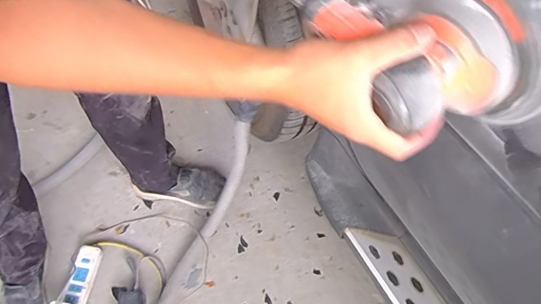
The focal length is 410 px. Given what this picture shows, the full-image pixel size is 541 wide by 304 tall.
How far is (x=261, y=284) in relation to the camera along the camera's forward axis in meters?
0.954

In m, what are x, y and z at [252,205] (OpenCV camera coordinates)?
(-0.049, 0.139, 1.060)

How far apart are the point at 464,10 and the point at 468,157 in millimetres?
169

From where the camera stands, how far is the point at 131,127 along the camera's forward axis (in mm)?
882

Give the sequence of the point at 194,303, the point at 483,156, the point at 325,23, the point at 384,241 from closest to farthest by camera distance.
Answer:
the point at 325,23 < the point at 483,156 < the point at 384,241 < the point at 194,303

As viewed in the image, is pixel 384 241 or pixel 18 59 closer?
pixel 18 59

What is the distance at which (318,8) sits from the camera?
14.92 inches

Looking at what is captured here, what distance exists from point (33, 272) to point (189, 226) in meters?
0.372

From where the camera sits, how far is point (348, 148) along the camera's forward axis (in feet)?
2.437

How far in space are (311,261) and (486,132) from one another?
656mm

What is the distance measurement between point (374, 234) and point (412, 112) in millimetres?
444

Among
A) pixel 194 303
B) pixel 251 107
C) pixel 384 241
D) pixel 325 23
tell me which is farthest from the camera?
pixel 194 303

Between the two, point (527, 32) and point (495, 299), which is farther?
point (495, 299)

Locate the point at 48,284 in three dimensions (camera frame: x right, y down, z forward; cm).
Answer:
(-54.0, 32.2, 93.4)

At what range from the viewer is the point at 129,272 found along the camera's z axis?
37.61 inches

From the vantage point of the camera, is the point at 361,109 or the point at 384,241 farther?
the point at 384,241

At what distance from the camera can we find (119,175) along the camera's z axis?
1.115m

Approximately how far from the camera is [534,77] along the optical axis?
0.317m

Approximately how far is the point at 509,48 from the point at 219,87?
211 millimetres

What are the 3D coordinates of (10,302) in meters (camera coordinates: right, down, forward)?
(-0.583, 0.336, 0.851)

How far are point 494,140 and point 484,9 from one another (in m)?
0.134

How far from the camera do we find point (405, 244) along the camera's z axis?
0.718 m

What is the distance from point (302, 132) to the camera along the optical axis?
984mm
